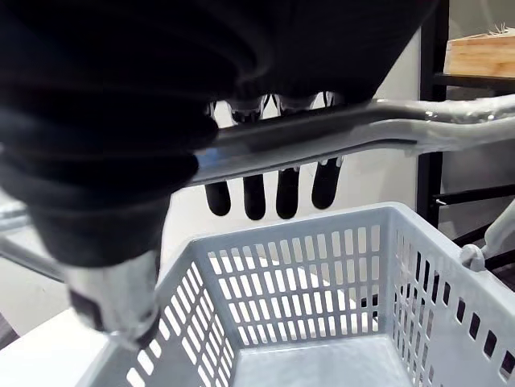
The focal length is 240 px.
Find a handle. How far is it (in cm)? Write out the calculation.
Position in the image: (215, 203)
Opposite edges: (208, 201), (229, 197)
Size in pixels = √((229 - 208)² + (201 - 197)²) = 21 px
True size ≈ 1.3 cm
Distance from the camera = focal length · true size / size in pixels = 240 · 1.3 / 21 = 14.9 cm
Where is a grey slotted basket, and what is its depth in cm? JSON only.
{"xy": [356, 297], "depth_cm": 30.3}
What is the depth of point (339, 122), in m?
0.07
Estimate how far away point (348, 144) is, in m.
0.07
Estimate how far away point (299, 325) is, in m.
0.34
